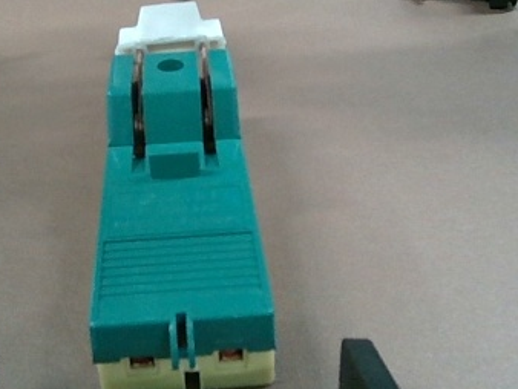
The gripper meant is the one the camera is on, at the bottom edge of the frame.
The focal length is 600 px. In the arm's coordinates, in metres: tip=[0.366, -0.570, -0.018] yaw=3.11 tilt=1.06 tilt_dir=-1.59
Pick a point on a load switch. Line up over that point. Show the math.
Load switch: at (178, 238)
Spot straight below the gripper: (168, 375)
Error right in the image ~ 0.006 m
Error up in the image ~ 0.014 m
Image right, in the arm's axes = (cos(yaw), sin(yaw)) = (cos(3.11), sin(3.11)) = (-1.000, 0.032)
Image up, in the arm's axes = (-sin(yaw), cos(yaw)) = (-0.032, -1.000)
Move = error right * image right + error up * image up = 0.006 * (-1.000, 0.032) + 0.014 * (-0.032, -1.000) = (-0.006, -0.014) m
Goal = tip + move = (0.366, -0.570) + (-0.006, -0.014) = (0.360, -0.584) m
Length of the move = sqrt((-0.006)**2 + (-0.014)**2) = 0.015 m
Lined up to begin with (within 0.02 m)? 0.015 < 0.02, so yes
